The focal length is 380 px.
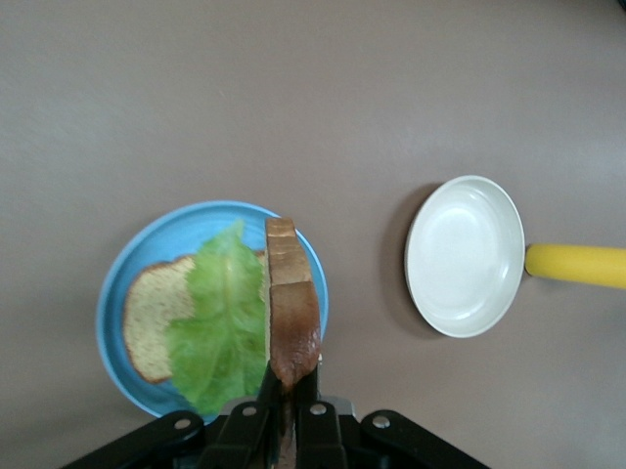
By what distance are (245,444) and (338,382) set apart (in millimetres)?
348

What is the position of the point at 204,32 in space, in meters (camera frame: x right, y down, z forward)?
(-0.099, -0.184, 0.336)

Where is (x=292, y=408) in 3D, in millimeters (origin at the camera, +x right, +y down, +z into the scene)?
(-8, 62, 138)

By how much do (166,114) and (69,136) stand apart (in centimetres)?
7.6

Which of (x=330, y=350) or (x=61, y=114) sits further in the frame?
(x=330, y=350)

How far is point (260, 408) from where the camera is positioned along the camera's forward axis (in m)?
0.12

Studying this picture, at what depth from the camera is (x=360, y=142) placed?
415mm

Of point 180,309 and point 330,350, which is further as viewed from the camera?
point 330,350

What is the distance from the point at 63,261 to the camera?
0.30 m

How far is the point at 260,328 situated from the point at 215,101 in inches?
8.36

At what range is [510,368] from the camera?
554 mm

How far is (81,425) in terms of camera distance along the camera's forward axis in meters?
0.31

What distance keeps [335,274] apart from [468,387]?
0.27 m

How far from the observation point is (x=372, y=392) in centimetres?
44.5

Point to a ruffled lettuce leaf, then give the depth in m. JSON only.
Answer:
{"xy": [223, 317], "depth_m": 0.337}

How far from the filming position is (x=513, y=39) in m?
0.51

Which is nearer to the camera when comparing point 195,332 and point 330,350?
point 195,332

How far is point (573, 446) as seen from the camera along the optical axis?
0.64 m

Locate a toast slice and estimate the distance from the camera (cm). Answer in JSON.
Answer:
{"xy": [157, 317], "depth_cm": 31.9}
